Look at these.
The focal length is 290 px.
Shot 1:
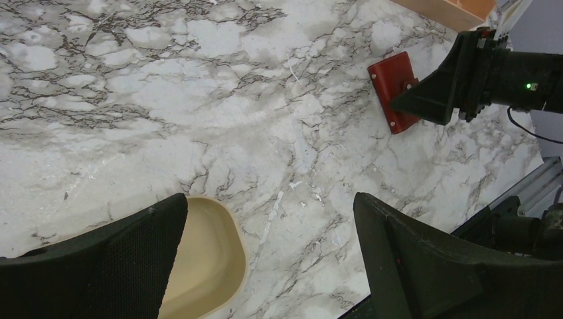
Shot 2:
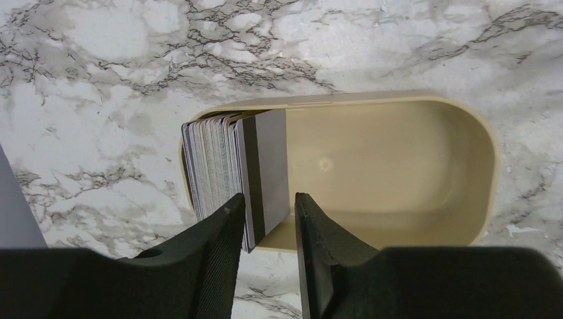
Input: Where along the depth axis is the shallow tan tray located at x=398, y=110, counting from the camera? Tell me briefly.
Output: It's roughly 0.19 m from the lens.
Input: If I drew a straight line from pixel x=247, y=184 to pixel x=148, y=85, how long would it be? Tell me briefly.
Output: Around 0.14 m.
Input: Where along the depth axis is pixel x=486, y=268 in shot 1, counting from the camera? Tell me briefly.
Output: Somewhere near 0.05 m.
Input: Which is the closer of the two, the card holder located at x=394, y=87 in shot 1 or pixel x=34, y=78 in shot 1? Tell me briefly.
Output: The closer one is pixel x=34, y=78 in shot 1.
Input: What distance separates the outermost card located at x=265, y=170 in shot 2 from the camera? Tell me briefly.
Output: Around 0.19 m.
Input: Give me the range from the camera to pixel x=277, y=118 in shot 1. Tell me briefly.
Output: That's 0.34 m.
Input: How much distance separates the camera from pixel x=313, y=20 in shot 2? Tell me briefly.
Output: It's roughly 0.19 m from the lens.
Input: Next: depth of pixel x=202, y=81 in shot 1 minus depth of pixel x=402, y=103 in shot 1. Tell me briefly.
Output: Around -0.07 m, I think.
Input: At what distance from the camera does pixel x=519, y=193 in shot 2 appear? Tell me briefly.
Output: Maybe 0.18 m.
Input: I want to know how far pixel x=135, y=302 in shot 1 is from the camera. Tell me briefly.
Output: Estimated at 0.10 m.
